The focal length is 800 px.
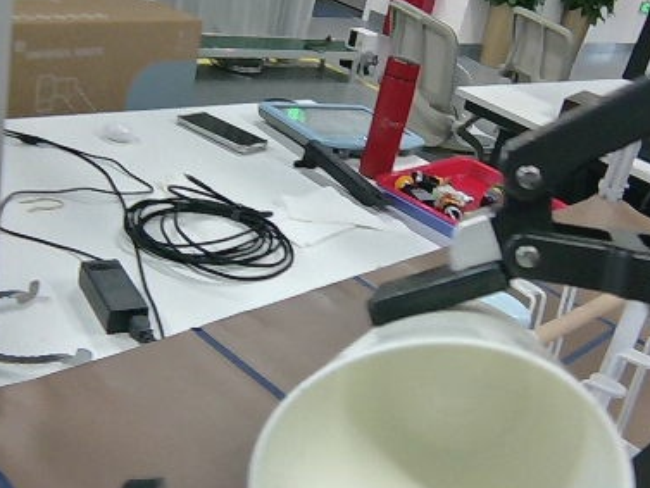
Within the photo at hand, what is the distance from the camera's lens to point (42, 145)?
4.081 feet

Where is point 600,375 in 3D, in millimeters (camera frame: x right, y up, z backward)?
(191, -91, -552)

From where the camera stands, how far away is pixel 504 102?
2.25 metres

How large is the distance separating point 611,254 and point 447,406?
0.206 ft

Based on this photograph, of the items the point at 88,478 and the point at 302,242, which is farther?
the point at 302,242

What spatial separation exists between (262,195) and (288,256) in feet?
0.62

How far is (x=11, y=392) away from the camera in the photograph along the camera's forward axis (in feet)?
2.10

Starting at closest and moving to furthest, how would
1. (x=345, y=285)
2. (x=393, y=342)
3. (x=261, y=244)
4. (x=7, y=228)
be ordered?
1. (x=393, y=342)
2. (x=345, y=285)
3. (x=7, y=228)
4. (x=261, y=244)

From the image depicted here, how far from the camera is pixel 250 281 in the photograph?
1032 mm

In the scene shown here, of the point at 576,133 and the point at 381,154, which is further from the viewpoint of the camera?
the point at 381,154

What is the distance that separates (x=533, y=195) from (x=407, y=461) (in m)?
0.08

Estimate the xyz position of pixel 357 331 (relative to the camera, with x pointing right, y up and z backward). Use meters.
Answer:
(0.035, -0.092, -0.841)

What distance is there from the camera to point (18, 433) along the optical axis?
1.983 ft

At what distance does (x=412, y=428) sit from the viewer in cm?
22.3

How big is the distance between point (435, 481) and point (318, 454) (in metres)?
0.04

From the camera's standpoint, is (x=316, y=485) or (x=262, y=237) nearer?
(x=316, y=485)

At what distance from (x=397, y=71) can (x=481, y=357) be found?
1.22 metres

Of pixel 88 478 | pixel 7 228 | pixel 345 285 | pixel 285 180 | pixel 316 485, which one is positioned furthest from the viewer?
pixel 285 180

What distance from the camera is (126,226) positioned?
106.4cm

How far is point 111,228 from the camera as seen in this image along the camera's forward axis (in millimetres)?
1070

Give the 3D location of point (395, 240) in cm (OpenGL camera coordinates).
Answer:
(11.1, 0.6, -124.6)

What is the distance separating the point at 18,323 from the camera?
2.774 feet

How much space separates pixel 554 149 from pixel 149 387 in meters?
0.56
